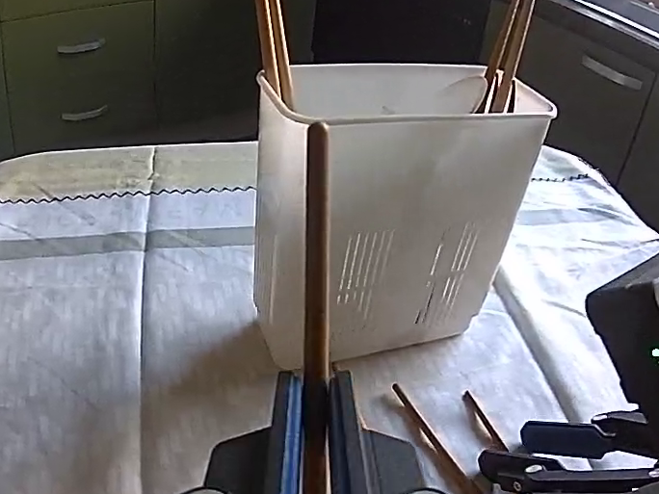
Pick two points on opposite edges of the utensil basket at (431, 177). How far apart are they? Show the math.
Physical size ≈ 16.0 cm
Edge pixels: (401, 346), (407, 64)
Size in the image = √((407 − 401)² + (346 − 64)²) = 282 px
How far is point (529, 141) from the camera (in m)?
0.276
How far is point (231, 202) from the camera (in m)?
0.460
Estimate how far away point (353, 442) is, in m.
0.097
